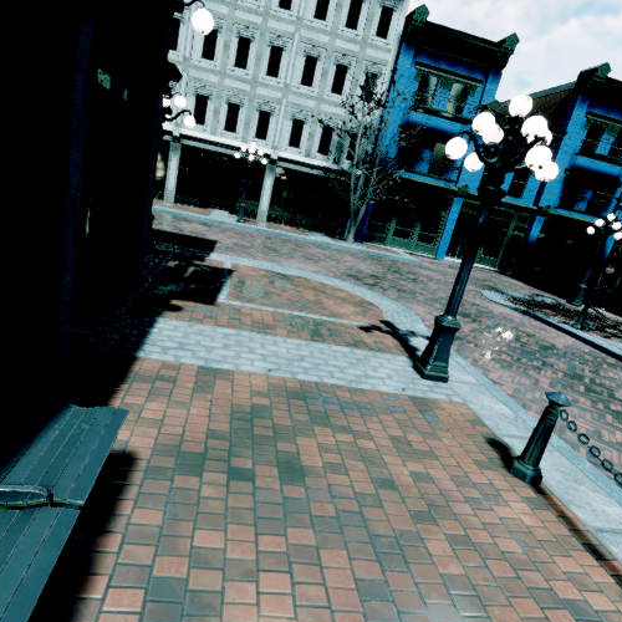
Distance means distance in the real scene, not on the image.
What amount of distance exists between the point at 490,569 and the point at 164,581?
6.94ft

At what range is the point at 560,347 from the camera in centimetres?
984

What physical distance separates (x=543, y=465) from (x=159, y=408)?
3806 mm

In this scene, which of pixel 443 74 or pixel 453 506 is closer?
pixel 453 506

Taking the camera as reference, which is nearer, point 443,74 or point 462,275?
point 462,275

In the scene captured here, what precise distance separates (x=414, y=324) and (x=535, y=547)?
537 cm

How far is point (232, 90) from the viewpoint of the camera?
760 inches

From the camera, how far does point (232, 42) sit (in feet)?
61.7

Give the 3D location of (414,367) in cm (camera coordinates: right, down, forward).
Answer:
(148, 81, 586)

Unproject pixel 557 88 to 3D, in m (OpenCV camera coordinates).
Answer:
(14.16, -12.84, 23.39)

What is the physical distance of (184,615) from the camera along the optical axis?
2.03m

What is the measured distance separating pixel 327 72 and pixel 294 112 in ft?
8.25

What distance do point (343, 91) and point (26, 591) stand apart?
22.8m

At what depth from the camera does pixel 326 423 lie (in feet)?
13.1

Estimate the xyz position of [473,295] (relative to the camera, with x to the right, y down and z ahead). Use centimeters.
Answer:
(568, -57, 1439)

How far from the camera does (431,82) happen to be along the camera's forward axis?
67.8 ft

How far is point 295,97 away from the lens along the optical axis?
19955 millimetres

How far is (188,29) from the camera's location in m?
18.1

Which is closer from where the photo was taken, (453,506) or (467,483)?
(453,506)

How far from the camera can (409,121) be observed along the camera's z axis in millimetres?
20982

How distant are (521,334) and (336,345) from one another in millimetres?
6408

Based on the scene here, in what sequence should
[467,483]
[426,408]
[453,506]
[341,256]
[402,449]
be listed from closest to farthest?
[453,506] → [467,483] → [402,449] → [426,408] → [341,256]

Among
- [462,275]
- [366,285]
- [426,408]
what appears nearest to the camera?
[426,408]
